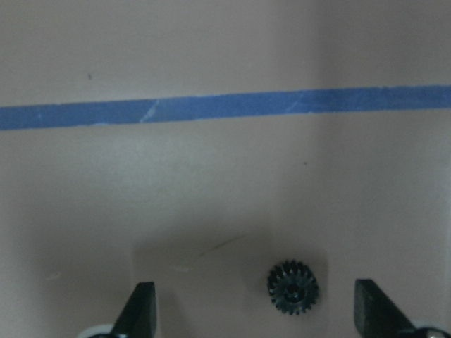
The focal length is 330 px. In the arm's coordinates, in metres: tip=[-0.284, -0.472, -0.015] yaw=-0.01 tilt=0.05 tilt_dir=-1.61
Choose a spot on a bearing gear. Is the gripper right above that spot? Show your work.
Bearing gear: pixel (292, 286)
Going straight down, the gripper lands at: (252, 287)
Offset right in the image ~ 0.017 m
Offset up in the image ~ 0.006 m
Image right, in the arm's axes = (cos(yaw), sin(yaw)) = (cos(-0.01), sin(-0.01)) = (1.000, -0.010)
Image up, in the arm's axes = (-sin(yaw), cos(yaw)) = (0.010, 1.000)
Move = offset right * image right + offset up * image up = 0.017 * (1.000, -0.010) + 0.006 * (0.010, 1.000) = (0.017, 0.006) m
New position = tip + move = (-0.284, -0.472) + (0.017, 0.006) = (-0.267, -0.466) m
Length of the move = sqrt(0.017**2 + 0.006**2) = 0.018 m
Lined up (within 0.02 m)? 0.018 < 0.02, so yes
